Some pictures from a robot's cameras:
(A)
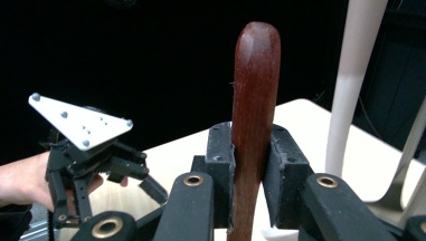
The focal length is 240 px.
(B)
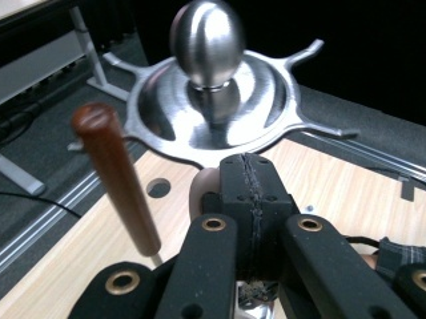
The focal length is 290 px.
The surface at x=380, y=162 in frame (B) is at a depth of 1.349 metres.
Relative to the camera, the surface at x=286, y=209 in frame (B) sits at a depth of 0.080 metres.
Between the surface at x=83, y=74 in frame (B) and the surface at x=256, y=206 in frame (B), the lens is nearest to the surface at x=256, y=206 in frame (B).
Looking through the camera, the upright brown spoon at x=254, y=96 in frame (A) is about 0.077 metres away.
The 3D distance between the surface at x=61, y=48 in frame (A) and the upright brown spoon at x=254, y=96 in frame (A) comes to 1.026 metres.
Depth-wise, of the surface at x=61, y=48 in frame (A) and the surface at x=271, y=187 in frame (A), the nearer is the surface at x=271, y=187 in frame (A).
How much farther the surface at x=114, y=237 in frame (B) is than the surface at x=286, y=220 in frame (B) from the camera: 0.444 metres.
